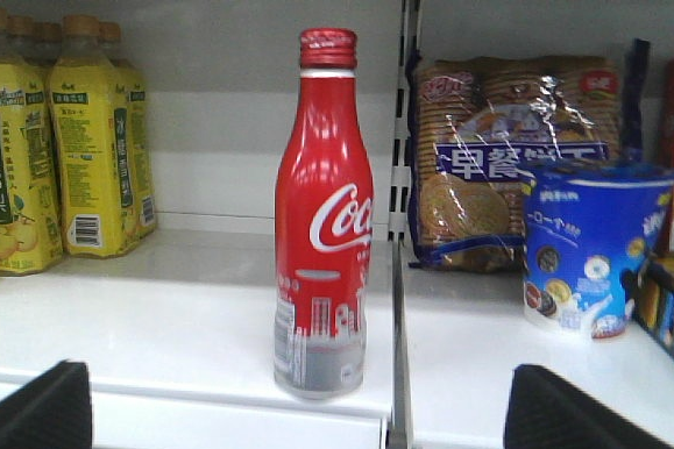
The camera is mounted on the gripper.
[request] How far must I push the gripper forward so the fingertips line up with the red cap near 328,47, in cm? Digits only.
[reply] 18.1
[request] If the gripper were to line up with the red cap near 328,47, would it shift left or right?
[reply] right
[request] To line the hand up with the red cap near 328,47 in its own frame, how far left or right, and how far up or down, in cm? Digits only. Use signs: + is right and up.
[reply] 1.3, 6.8
